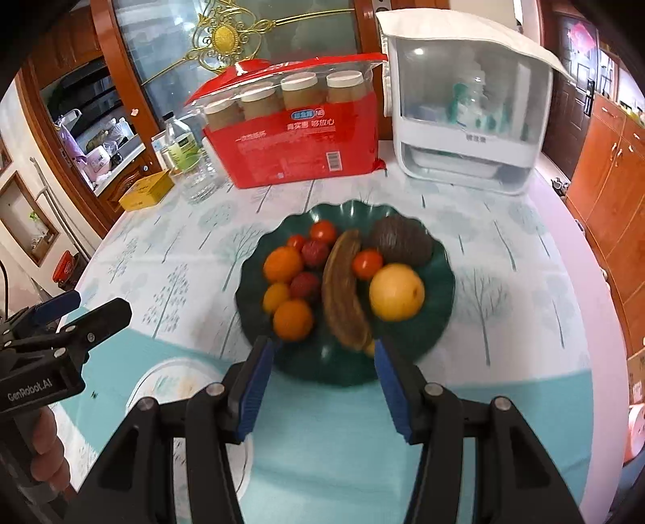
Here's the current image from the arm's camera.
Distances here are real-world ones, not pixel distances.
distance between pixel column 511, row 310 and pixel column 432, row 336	12 centimeters.
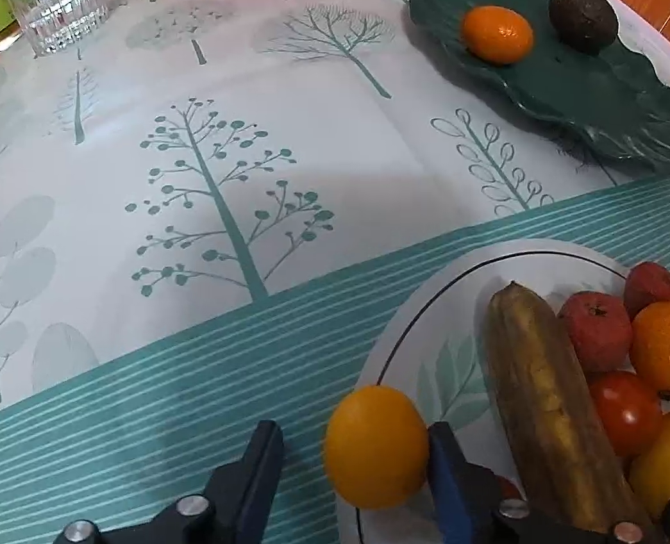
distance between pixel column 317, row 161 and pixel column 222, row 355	9 centimeters.
